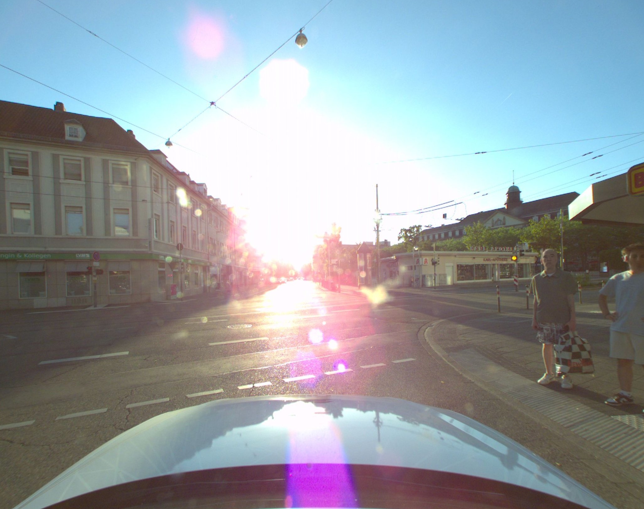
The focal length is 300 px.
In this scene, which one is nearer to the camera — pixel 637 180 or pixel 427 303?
pixel 637 180

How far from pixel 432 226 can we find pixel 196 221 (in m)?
24.6

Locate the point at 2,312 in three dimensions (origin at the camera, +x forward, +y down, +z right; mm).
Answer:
(17196, 3471, -19592)

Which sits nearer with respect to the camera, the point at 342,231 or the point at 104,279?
the point at 104,279

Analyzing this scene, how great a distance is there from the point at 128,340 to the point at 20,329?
569 cm

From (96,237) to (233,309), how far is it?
14.0 meters

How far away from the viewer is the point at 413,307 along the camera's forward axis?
1384cm

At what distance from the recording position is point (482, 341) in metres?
6.89

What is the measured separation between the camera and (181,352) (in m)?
6.13

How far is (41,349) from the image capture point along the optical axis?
652 centimetres

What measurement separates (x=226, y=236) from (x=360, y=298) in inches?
1298

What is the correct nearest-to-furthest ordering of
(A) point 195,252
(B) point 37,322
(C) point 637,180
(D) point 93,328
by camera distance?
(C) point 637,180 → (D) point 93,328 → (B) point 37,322 → (A) point 195,252

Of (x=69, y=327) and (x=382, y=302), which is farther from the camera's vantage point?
(x=382, y=302)

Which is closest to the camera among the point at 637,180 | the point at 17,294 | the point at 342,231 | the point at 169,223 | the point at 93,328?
the point at 637,180

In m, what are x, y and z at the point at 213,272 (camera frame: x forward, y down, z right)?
(39.40, 2.42, -14.37)

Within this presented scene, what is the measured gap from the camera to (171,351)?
6132 millimetres

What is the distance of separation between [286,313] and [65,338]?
23.5 ft

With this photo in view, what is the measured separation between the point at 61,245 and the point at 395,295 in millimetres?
23351

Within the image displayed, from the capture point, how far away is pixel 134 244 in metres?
22.2

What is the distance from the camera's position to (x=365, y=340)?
7.00 meters

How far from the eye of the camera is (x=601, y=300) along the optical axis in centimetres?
385

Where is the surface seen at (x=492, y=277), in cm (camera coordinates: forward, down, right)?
(4130, 306, 2218)

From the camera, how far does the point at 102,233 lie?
21.3 meters
